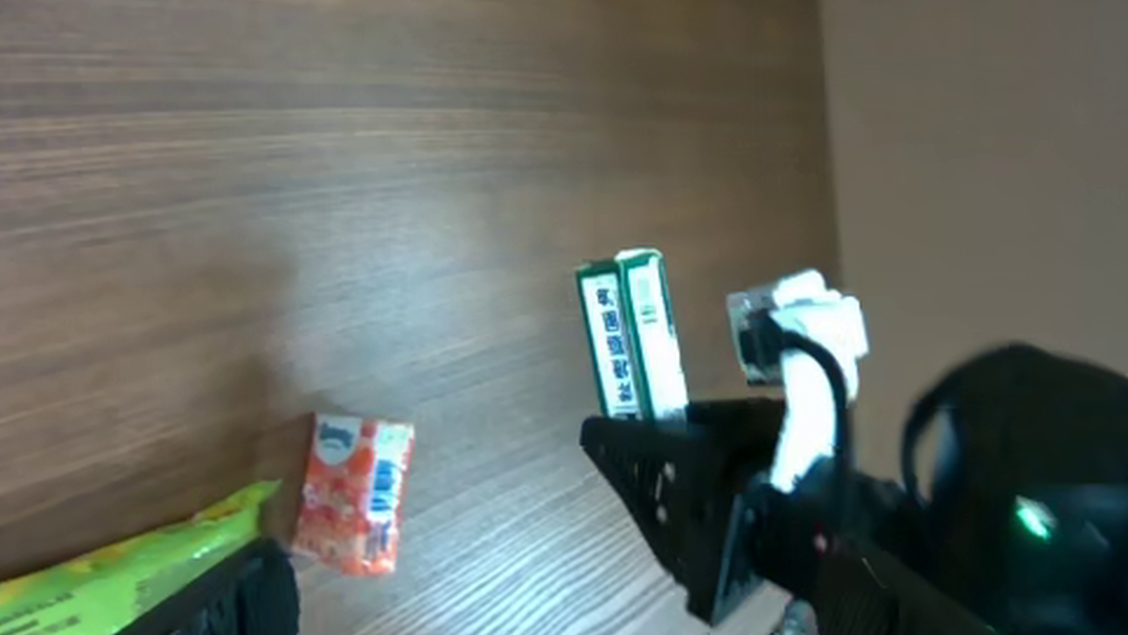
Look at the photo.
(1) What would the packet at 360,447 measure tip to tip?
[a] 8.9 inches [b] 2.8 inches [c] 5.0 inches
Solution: b
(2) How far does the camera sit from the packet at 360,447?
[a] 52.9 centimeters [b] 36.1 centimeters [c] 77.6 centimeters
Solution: b
